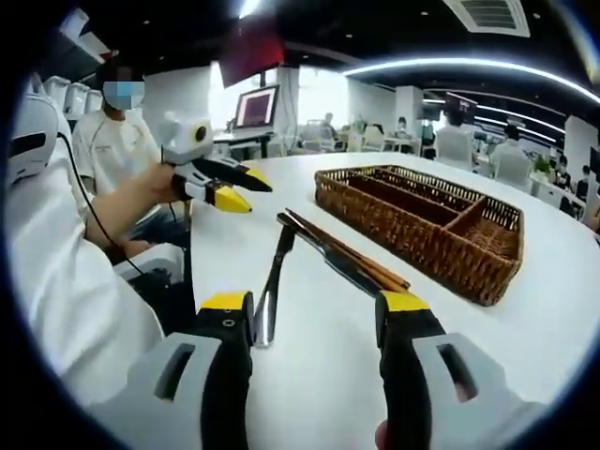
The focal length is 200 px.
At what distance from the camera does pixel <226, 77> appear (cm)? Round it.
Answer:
87 cm, roughly.
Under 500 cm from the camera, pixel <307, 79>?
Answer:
yes
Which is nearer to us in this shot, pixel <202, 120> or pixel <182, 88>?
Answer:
I'd say pixel <202, 120>.
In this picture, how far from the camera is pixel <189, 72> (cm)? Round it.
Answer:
Around 236 cm.
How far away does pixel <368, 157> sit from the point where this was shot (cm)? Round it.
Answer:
I'd say 87 cm.
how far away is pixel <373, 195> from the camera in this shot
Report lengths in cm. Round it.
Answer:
Pixel <373, 195> sits about 34 cm away.
